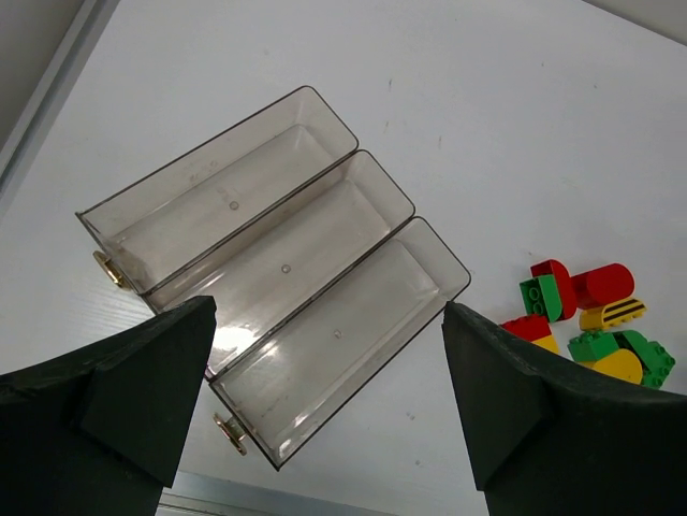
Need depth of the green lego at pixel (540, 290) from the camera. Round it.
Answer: Its depth is about 43 centimeters.
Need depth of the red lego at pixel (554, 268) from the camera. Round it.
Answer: Its depth is about 43 centimeters.
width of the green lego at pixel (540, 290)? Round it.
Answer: Around 3 centimeters across.
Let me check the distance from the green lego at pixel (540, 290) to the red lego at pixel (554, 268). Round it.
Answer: It comes to 3 centimeters.
